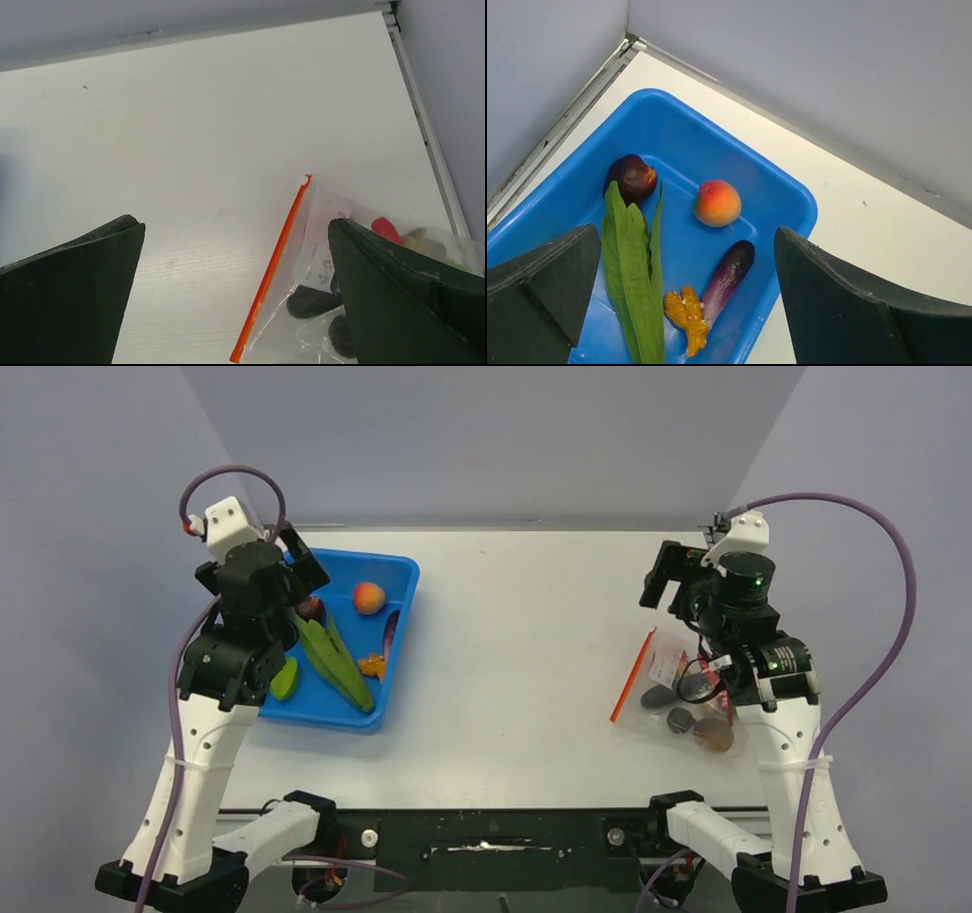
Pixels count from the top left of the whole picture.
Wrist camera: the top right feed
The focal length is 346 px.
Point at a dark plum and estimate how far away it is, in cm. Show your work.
Pixel: (630, 177)
Opposite edges: (608, 168), (654, 190)
Size in the image = √((654 - 608)² + (190 - 168)²) = 51 px
Actual size ≈ 7.1 cm
Distance = focal length × actual size / size in the image = 346 × 7.1 / 51 = 48.2 cm
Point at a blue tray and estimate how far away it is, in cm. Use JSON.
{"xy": [799, 198], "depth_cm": 47.9}
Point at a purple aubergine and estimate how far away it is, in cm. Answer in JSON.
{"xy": [728, 274], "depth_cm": 49.0}
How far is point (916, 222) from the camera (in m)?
0.67
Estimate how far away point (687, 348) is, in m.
0.46
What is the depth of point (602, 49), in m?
0.64
